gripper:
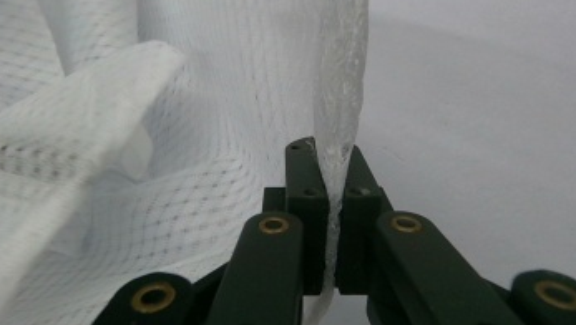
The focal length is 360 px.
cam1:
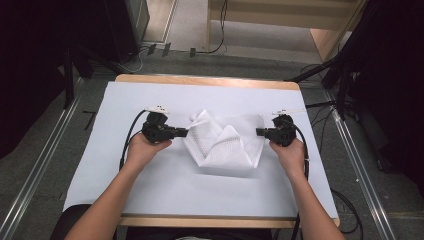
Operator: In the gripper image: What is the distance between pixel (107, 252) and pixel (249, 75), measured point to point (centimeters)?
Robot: 9.9
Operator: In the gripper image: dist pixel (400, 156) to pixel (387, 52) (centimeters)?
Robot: 5.7
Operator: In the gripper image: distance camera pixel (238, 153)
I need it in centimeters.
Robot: 16.4
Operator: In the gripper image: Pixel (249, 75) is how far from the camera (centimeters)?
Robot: 15.9
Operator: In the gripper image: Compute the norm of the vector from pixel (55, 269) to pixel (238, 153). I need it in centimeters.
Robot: 9.2
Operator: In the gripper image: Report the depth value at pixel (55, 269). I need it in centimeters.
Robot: 15.6
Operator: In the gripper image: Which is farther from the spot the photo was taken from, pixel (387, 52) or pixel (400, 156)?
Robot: pixel (387, 52)
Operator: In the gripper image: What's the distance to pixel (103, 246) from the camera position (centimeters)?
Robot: 16.0
